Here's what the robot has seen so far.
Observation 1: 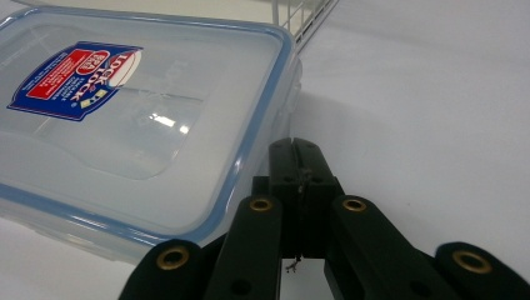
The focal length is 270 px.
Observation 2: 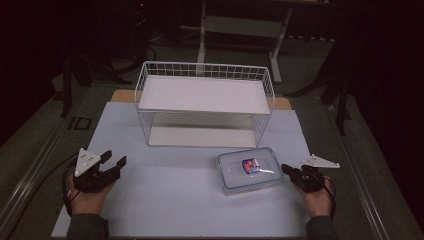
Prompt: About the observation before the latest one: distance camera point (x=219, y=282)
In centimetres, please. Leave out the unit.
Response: 5.0

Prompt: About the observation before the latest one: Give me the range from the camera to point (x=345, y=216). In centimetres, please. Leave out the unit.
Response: 6.9

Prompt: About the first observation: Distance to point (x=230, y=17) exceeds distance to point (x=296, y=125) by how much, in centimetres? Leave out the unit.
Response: 7.2

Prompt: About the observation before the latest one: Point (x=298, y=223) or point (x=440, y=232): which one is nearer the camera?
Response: point (x=298, y=223)

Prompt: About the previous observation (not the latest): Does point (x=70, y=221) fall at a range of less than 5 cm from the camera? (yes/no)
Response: No.

